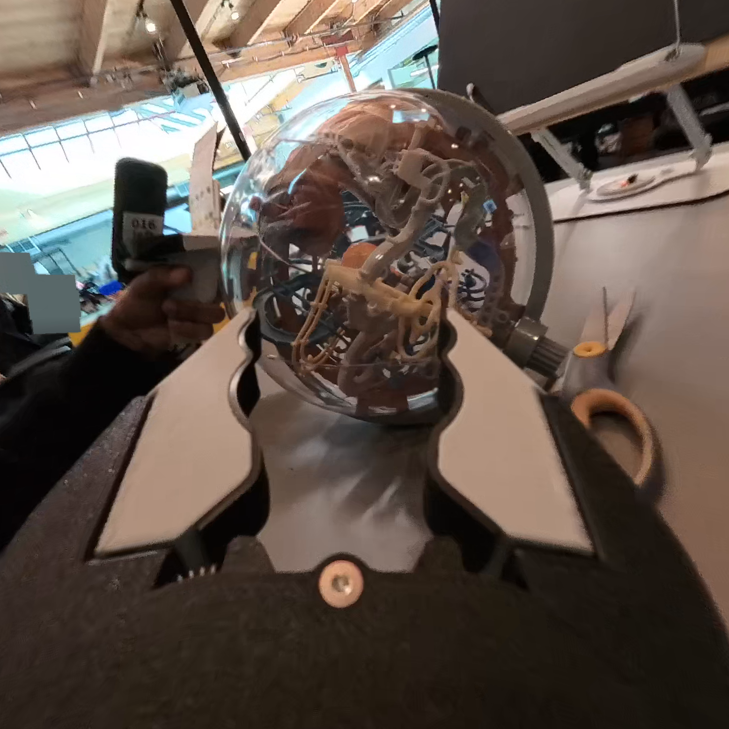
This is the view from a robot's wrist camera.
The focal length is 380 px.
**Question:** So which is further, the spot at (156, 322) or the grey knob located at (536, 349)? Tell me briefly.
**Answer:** Looks like the spot at (156, 322).

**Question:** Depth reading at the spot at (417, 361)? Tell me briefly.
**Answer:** Somewhere near 18.7 centimetres.

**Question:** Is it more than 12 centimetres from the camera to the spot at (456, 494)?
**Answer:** No.

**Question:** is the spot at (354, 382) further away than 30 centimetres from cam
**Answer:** No.

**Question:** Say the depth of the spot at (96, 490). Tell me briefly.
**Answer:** Around 6.8 centimetres.

